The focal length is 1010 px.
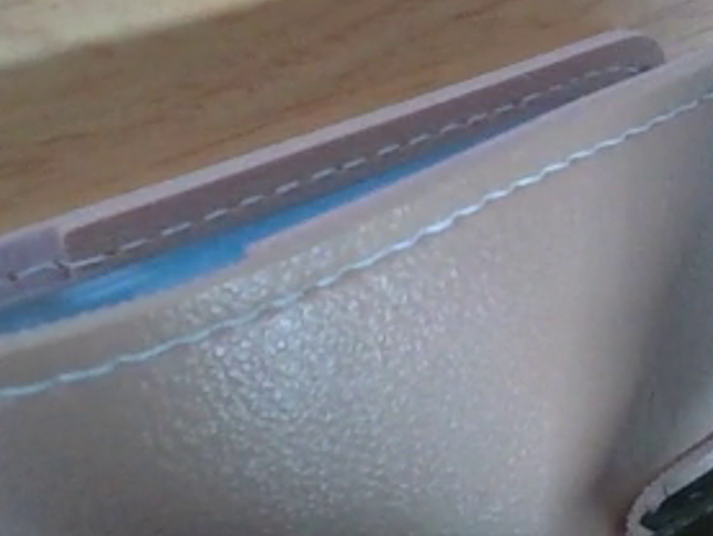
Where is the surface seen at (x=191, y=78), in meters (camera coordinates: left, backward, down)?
(0.011, -0.074, -0.013)

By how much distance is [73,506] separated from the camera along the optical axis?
0.063 metres

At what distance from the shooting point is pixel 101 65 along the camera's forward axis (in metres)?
0.071

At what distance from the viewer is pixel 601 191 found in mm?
78

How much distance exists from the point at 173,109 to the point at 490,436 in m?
0.034

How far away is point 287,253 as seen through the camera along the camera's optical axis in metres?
0.065

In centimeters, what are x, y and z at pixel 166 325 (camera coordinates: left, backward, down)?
(1.1, -6.1, 0.3)

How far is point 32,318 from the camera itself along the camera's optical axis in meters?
0.066

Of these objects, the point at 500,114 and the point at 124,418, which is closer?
the point at 124,418

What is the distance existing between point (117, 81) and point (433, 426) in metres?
0.033

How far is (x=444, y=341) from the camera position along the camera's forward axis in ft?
0.242

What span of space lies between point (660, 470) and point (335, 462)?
4.0 cm

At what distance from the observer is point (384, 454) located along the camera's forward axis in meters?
0.074

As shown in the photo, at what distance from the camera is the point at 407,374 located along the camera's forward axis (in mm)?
73

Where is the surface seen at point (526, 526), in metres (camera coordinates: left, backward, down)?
(-0.015, -0.086, 0.023)

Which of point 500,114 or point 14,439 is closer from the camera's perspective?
point 14,439

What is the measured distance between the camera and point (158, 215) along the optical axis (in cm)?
7.5

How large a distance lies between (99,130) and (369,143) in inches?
0.83
